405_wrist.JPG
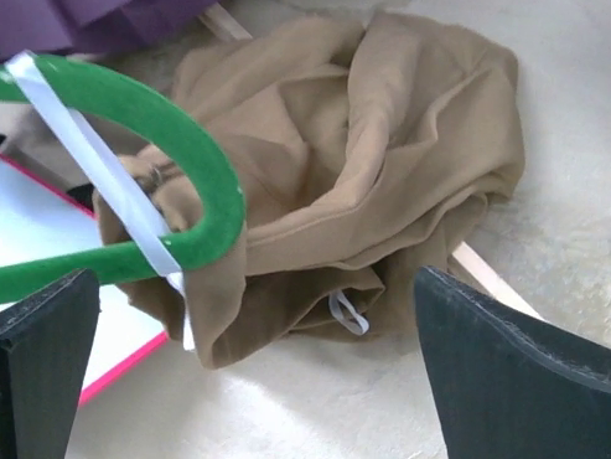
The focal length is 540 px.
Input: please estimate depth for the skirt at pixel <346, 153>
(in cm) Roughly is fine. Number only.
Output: 30
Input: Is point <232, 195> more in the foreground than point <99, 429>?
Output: Yes.
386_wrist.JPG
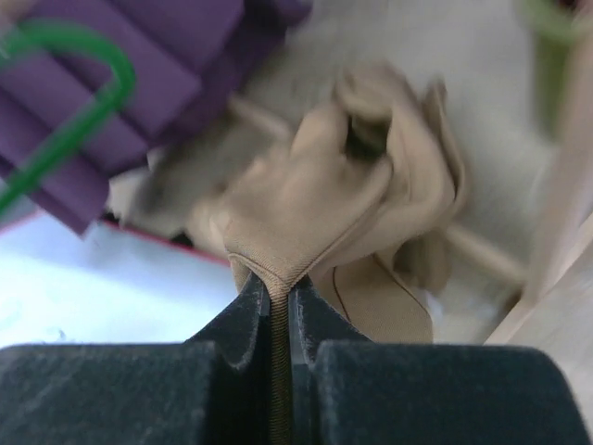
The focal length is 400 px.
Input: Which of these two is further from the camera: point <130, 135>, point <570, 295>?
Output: point <130, 135>
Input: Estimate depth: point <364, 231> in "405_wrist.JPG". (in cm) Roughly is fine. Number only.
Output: 28
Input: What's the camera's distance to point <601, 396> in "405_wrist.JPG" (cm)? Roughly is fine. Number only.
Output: 7
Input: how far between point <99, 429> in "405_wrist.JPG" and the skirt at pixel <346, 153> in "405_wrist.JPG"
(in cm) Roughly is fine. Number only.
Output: 26
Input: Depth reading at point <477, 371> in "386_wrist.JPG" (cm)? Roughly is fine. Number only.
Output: 3
